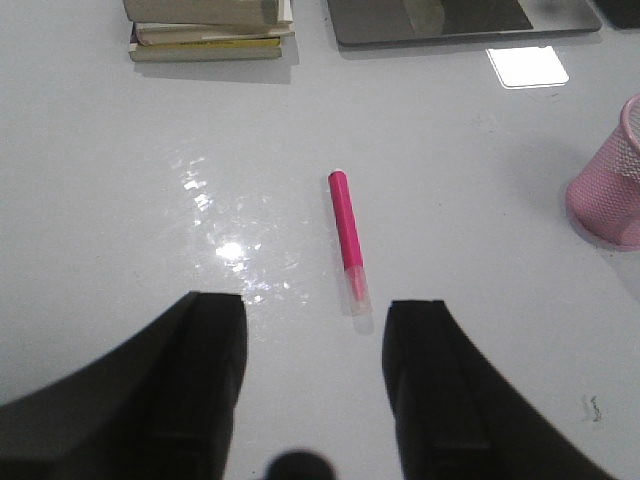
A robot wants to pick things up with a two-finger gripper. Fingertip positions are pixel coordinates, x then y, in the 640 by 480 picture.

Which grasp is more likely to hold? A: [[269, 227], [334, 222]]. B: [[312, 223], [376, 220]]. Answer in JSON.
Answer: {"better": "B", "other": "misses"}

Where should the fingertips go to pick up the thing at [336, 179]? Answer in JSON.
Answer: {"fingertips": [[324, 236], [368, 231]]}

